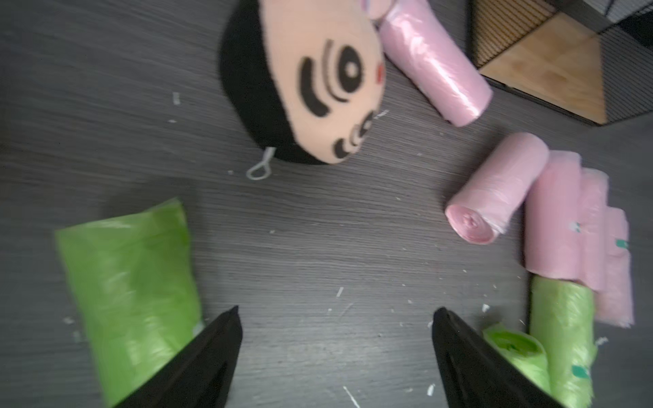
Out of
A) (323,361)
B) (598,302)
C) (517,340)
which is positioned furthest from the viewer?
(598,302)

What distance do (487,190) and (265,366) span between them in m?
0.250

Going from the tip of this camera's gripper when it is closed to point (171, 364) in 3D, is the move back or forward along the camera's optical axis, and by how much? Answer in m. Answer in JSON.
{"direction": "back", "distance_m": 0.028}

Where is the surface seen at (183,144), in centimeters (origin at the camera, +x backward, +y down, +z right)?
(-17.7, -3.8, -11.6)

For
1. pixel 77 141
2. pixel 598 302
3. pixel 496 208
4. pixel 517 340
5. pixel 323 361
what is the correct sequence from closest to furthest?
pixel 77 141 < pixel 323 361 < pixel 496 208 < pixel 517 340 < pixel 598 302

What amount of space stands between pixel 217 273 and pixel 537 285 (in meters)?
0.363

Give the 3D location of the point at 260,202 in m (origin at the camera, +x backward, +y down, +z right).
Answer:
(-0.193, 0.005, -0.061)

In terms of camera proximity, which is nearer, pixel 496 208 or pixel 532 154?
pixel 496 208

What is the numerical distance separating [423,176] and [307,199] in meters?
0.133

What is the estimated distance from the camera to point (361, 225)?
0.727 feet

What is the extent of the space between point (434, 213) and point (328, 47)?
0.202 metres

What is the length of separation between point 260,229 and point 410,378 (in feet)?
0.656

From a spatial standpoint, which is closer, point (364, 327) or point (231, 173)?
point (231, 173)

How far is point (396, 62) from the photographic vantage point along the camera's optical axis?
0.241 m

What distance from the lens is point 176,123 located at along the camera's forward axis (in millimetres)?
177

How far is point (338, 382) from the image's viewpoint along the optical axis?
200 millimetres

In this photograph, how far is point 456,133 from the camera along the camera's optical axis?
0.276 metres

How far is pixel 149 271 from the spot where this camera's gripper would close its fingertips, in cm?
10.7

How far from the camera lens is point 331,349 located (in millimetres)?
201

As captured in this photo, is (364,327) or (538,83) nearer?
(364,327)

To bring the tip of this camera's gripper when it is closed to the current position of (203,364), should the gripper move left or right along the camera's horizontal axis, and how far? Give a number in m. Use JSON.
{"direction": "left", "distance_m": 0.041}

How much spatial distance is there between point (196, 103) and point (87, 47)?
7.6cm

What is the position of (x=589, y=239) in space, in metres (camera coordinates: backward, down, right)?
(-0.272, 0.048, 0.308)

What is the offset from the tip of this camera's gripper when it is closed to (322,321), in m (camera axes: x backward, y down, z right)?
(-0.105, 0.052, -0.009)

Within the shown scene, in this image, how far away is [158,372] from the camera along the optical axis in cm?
6.5

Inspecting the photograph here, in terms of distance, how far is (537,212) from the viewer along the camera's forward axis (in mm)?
281

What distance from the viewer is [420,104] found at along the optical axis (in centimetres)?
26.1
